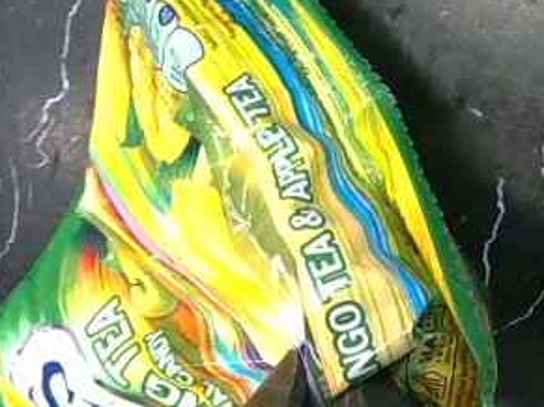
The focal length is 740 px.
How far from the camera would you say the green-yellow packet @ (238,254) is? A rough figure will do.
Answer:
14cm, roughly.
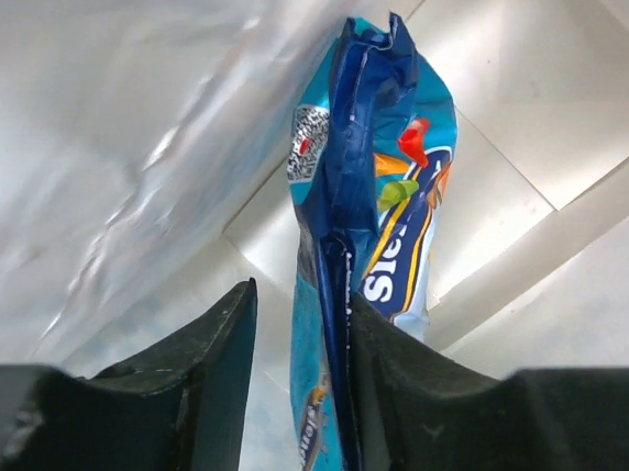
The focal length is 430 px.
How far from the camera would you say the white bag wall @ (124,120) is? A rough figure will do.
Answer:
7cm, roughly.
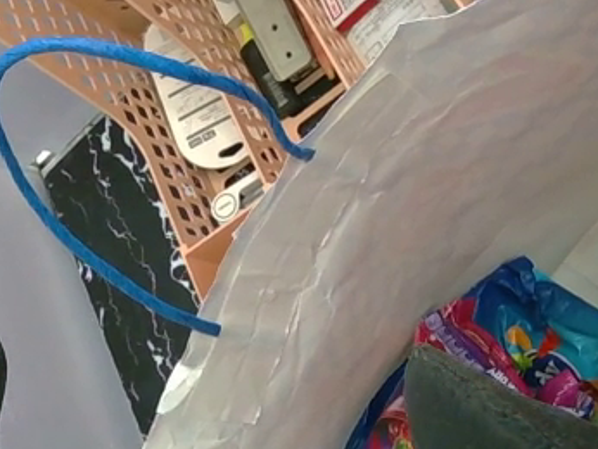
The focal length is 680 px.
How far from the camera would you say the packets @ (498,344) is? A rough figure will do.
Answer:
38cm, roughly.
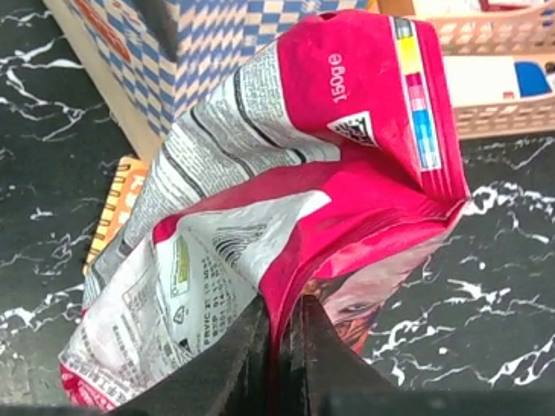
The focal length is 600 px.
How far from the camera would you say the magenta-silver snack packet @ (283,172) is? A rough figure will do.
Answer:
20cm, roughly.
